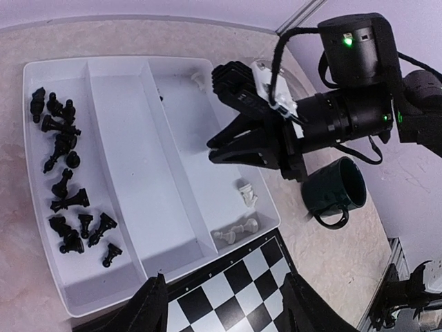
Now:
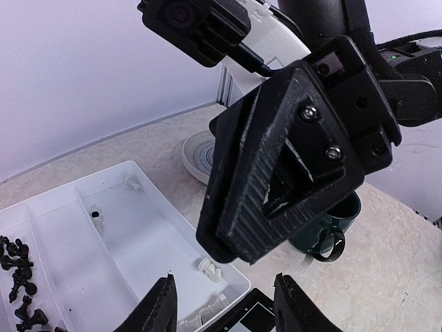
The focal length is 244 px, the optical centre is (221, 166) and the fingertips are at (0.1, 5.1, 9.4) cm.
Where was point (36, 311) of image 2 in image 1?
[82, 191]
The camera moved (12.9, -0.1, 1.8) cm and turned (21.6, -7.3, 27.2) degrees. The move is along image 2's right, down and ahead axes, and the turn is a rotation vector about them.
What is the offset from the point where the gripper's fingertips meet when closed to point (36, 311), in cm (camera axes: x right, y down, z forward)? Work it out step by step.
Match in image 1: (82, 191)
Lens distortion: too large to triangulate
Depth by eye ~ 17.4 cm
Right of the camera ~ -19.7 cm
Down from the camera ~ 15.4 cm
From the fingertips = (right, down, depth) - fingertips = (-19.7, 15.4, 17.4) - (0.1, 5.1, 9.4) = (-19.8, 10.3, 8.0) cm
Between the fingers? no
